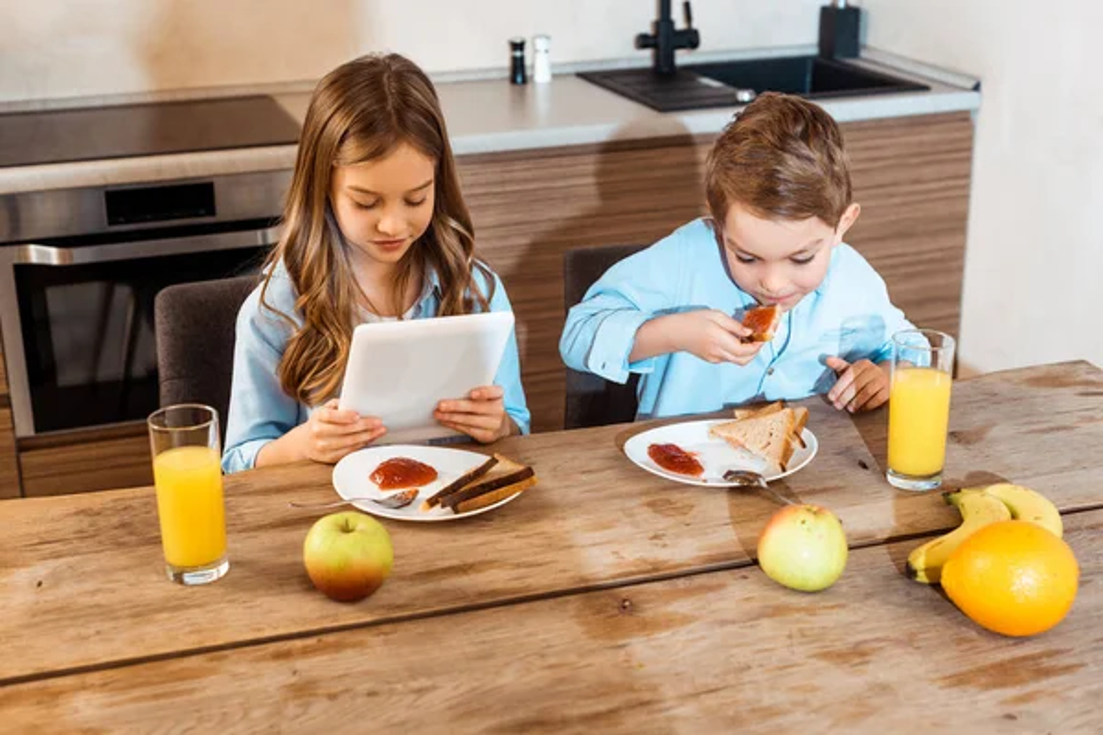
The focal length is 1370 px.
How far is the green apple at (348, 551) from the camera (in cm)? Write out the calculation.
Edge pixels: (302, 556), (394, 556)
True size ≈ 9.0 cm
Size in the image = 394 - 302 = 92 px
Distance from the camera = focal length * true size / size in the image = 1370 * 9.0 / 92 = 134.0 cm
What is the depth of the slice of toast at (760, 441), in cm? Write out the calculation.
Edge pixels: (710, 431), (803, 431)
True size ≈ 11.3 cm
Size in the image = 803 - 710 = 93 px
Distance from the camera = focal length * true size / size in the image = 1370 * 11.3 / 93 = 166.5 cm
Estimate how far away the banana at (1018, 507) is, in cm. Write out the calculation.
Edge pixels: (983, 489), (1062, 522)
True size ≈ 9.2 cm
Size in the image = sqrt((1062 - 983)^2 + (522 - 489)^2) = 86 px
Distance from the camera = focal length * true size / size in the image = 1370 * 9.2 / 86 = 146.6 cm
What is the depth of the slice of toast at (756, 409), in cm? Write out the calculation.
Edge pixels: (733, 415), (785, 405)
True size ≈ 6.7 cm
Size in the image = sqrt((785 - 733)^2 + (415 - 405)^2) = 53 px
Distance from the camera = focal length * true size / size in the image = 1370 * 6.7 / 53 = 173.2 cm
